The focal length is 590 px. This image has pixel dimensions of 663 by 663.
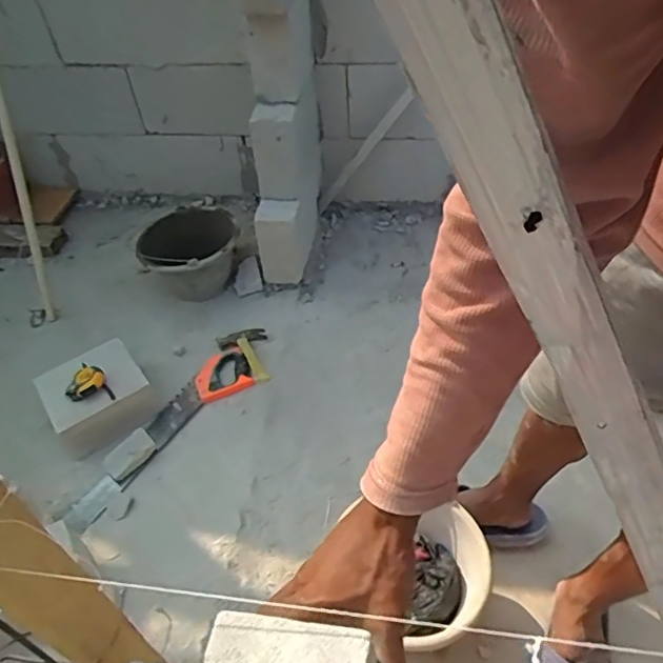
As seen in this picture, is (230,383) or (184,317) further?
(184,317)

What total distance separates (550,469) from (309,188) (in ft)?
2.848

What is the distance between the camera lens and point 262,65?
1.218m

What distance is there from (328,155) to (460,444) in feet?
4.097

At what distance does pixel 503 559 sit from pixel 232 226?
3.047 ft

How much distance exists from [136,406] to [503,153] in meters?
1.141

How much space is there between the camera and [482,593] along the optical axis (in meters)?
0.846

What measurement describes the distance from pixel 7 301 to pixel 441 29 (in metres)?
1.619

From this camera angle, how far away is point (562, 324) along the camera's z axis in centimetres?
21.5

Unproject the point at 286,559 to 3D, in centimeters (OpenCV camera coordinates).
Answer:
(-7.9, 40.2, 104.3)

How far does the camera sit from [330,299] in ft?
4.903

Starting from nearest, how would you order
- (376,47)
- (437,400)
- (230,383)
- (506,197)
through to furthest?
(506,197) < (437,400) < (230,383) < (376,47)

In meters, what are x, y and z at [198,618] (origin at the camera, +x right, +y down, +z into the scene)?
(-0.215, 0.463, 0.954)

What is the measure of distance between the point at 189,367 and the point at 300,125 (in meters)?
0.591

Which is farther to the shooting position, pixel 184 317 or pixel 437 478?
pixel 184 317

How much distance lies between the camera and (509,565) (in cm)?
101.5

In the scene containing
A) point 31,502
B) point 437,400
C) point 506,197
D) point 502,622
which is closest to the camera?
point 506,197

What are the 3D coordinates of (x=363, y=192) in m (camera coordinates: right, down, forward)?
(0.085, -0.370, 1.567)

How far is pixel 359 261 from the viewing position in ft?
5.168

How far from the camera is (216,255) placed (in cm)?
137.0

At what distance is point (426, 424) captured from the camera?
1.292 feet

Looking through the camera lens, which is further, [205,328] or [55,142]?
[55,142]

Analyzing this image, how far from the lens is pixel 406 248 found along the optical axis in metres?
1.559
